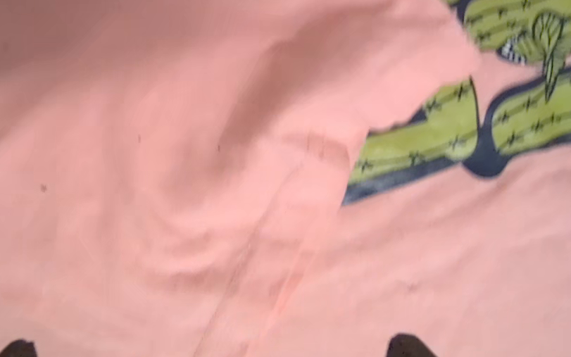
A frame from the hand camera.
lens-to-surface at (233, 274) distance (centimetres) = 20.4
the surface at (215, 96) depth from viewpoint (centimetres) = 18.5
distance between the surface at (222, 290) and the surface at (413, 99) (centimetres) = 10.8
